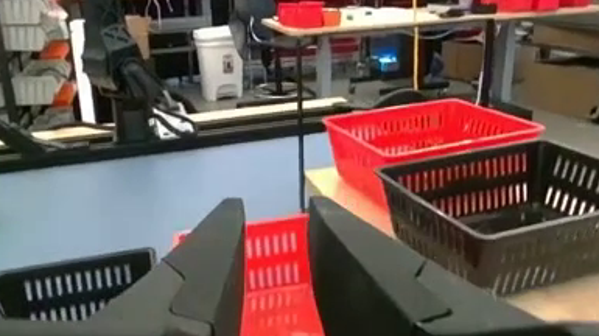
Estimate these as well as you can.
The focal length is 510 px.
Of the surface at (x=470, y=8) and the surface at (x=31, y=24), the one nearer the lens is the surface at (x=31, y=24).
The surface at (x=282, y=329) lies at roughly 35 centimetres from the camera.
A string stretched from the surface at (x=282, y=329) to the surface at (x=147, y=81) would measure 42 centimetres.
